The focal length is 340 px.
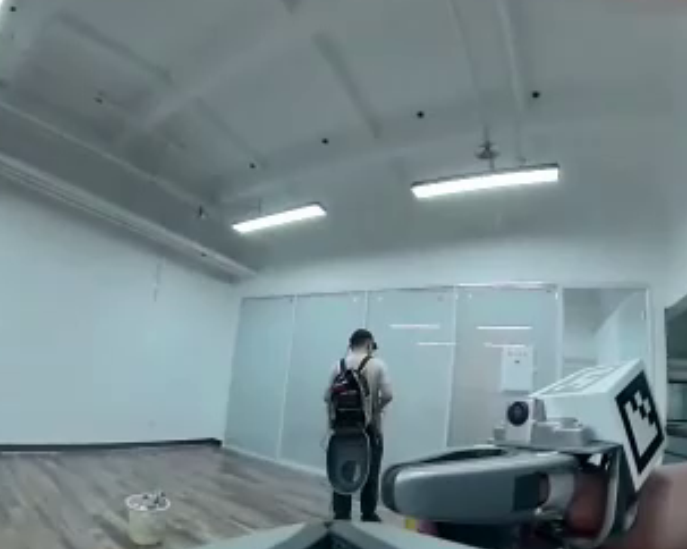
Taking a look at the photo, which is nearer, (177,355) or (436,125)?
(436,125)

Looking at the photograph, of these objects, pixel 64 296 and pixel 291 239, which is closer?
pixel 64 296

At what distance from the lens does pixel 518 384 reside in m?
3.155

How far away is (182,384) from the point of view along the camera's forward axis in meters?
4.345

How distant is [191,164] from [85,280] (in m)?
1.971

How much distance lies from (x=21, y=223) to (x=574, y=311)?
5.869m

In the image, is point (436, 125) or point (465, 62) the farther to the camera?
point (436, 125)

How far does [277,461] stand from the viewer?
4.053 m

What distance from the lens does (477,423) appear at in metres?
3.178

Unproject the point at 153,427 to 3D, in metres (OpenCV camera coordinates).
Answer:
(-2.546, 1.936, 3.819)

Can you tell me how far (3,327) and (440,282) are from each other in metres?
4.775

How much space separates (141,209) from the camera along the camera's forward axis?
3.875 m

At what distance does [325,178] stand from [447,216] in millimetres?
1549

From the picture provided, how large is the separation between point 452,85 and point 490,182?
3.311 ft

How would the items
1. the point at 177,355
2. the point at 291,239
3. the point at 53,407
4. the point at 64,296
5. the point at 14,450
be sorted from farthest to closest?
the point at 291,239
the point at 177,355
the point at 64,296
the point at 53,407
the point at 14,450

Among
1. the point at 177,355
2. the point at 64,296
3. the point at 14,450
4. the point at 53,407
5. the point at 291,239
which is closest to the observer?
the point at 14,450

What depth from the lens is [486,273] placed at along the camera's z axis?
3.726 m

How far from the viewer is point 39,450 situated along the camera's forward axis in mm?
2553

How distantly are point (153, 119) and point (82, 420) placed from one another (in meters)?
3.559

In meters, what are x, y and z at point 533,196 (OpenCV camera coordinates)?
(2.129, -0.950, 3.726)

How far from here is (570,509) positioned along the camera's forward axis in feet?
0.411

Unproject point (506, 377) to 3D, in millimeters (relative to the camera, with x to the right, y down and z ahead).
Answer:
(1689, 993, 3231)

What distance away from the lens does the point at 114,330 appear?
3.659m
